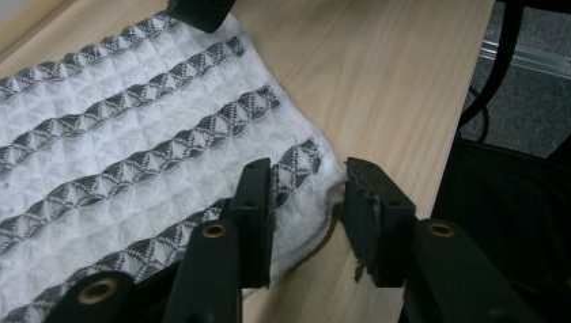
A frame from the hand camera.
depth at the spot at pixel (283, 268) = 4 in
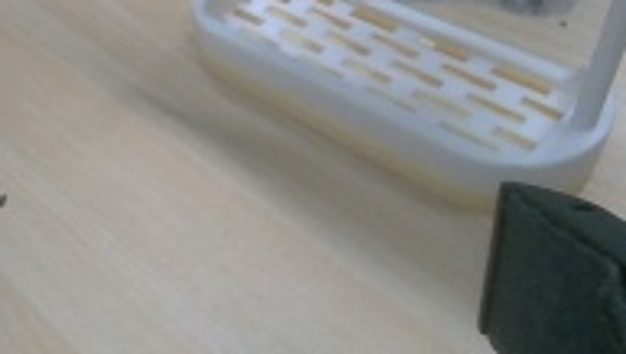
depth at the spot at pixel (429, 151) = 10 in
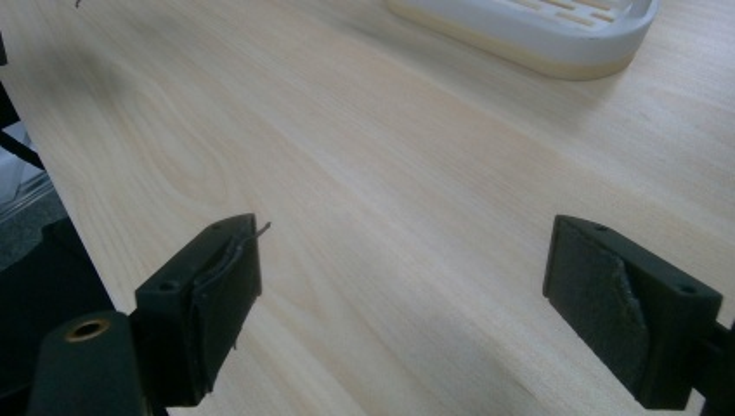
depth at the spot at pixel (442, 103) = 8 in
